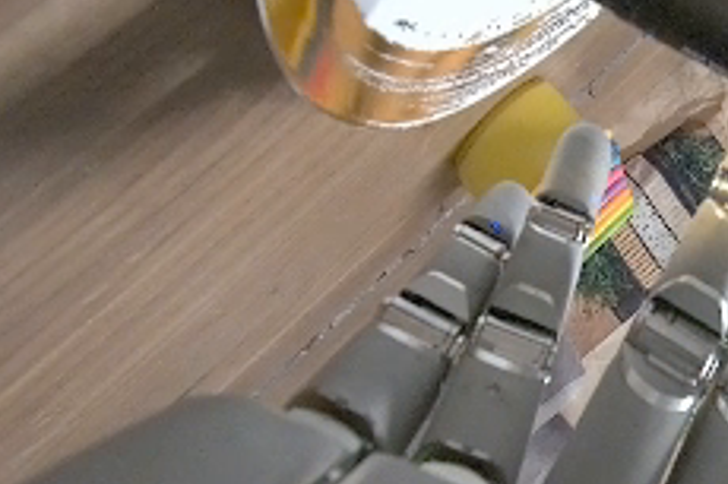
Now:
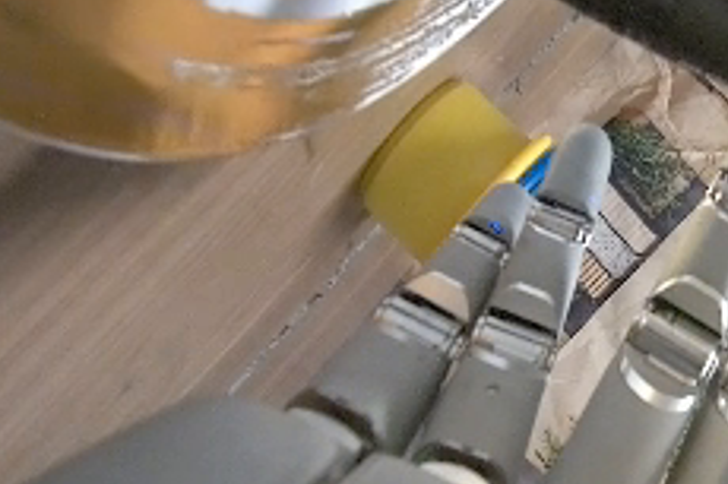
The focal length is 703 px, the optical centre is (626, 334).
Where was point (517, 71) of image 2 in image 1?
[592, 76]
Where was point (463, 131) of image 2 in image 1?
[538, 124]
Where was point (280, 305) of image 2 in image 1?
[384, 251]
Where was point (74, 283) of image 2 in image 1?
[274, 192]
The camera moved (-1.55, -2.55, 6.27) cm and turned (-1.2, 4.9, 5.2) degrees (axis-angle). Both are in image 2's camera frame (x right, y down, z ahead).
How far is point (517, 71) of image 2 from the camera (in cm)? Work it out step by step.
In image 1: (592, 76)
Lens distortion: small, but non-square pixels can throw off triangulation
Depth ≈ 41.4 cm
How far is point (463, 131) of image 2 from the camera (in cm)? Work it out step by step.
In image 1: (538, 124)
Lens distortion: small, but non-square pixels can throw off triangulation
Depth ≈ 28.8 cm
